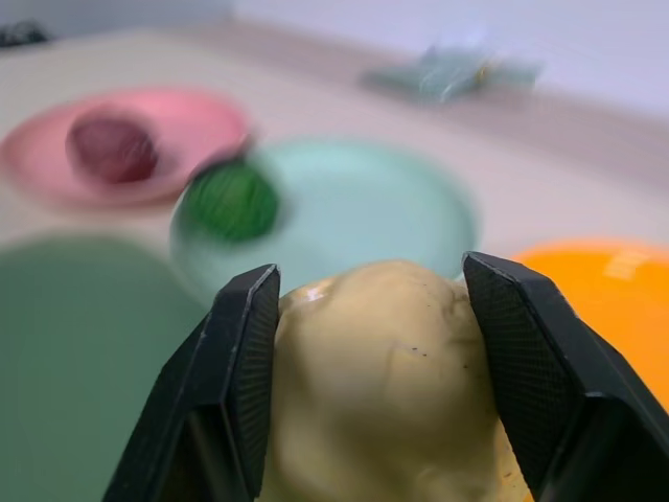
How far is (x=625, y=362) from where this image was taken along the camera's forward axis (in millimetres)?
62

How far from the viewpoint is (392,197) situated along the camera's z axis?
31.2 centimetres

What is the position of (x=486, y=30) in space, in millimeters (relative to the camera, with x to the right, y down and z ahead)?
(205, -287, 533)

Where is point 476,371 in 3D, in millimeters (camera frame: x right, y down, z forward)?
(30, 25, 84)

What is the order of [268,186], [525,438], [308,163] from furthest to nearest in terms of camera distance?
[308,163]
[268,186]
[525,438]

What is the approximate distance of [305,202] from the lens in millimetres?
311

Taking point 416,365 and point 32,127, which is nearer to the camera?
point 416,365

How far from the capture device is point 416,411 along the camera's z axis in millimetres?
78

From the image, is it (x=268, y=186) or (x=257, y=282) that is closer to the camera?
(x=257, y=282)

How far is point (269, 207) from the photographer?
26.3 centimetres

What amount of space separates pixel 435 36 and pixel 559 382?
0.615m

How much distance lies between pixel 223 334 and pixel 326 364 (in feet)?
0.080

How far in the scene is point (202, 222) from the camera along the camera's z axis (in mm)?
253

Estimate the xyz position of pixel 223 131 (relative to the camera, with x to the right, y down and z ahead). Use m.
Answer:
(-0.098, -0.110, 0.379)

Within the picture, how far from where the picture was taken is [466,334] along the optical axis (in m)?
0.090

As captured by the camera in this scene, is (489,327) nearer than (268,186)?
Yes

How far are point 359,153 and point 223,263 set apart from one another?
0.480 ft

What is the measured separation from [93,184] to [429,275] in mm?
282

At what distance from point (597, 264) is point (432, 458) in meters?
0.232

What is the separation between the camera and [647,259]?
0.822 ft

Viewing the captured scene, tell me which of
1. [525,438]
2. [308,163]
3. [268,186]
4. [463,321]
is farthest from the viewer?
[308,163]

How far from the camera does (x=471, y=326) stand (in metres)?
0.092

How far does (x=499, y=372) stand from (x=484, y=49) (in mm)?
576
